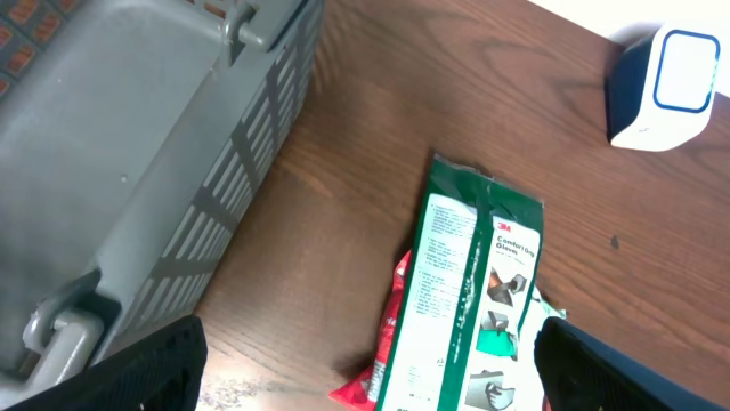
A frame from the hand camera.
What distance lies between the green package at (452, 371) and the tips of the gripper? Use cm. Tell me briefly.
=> Distance is 27.3 centimetres.
